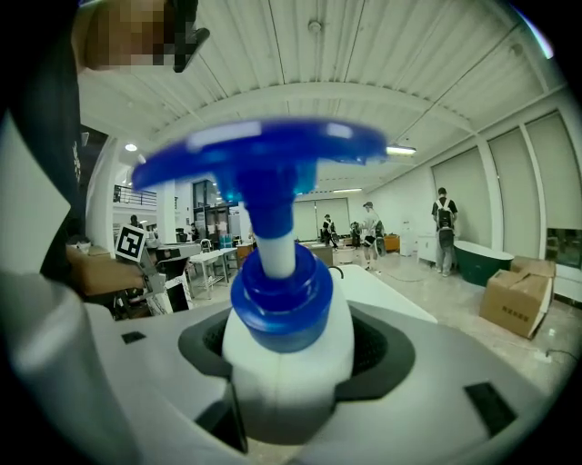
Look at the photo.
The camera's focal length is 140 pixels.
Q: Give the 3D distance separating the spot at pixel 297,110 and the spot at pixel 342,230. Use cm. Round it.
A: Roughly 449 centimeters.
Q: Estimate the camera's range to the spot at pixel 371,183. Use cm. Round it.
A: 460 centimeters or so.
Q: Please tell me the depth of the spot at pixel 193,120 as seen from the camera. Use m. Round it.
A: It's 1.30 meters away.
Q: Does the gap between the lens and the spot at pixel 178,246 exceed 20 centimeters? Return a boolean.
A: True
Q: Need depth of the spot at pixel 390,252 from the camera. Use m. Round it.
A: I'd estimate 4.15 meters.
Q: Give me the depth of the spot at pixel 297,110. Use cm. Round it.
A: Approximately 158 centimeters.
